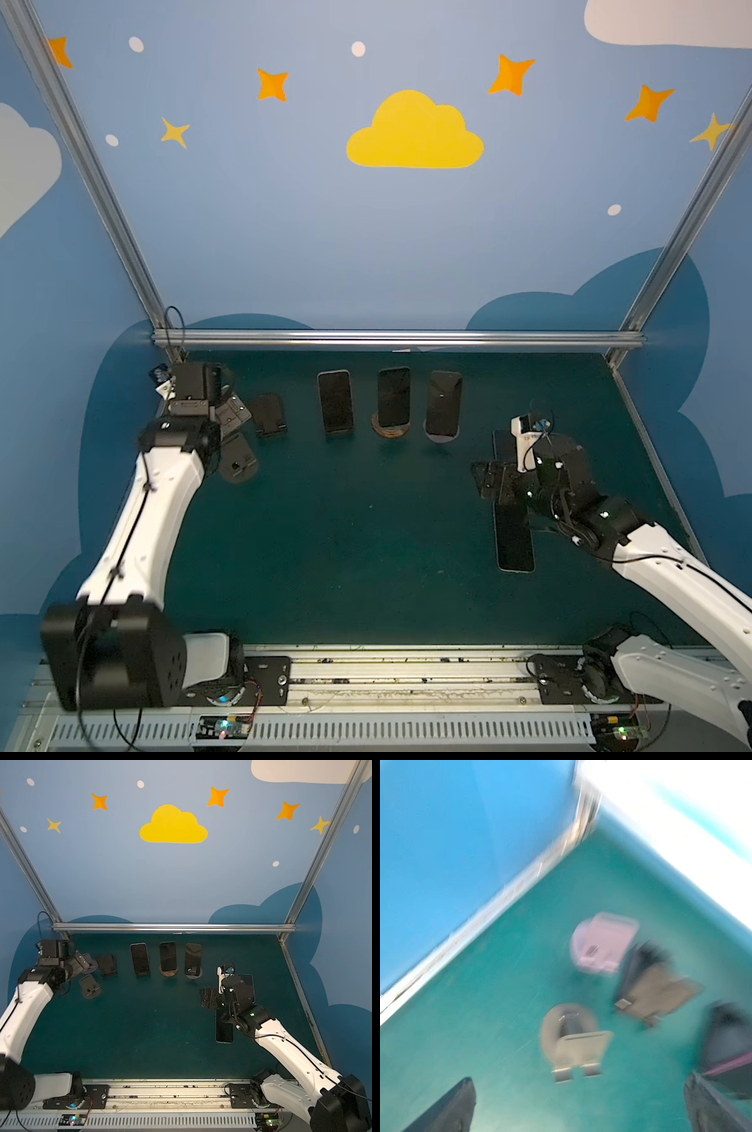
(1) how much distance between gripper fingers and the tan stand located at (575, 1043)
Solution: 13.1 centimeters
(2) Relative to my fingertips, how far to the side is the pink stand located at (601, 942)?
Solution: 3.6 centimeters to the right
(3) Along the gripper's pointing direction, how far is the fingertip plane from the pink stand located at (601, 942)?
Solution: 20.4 centimeters
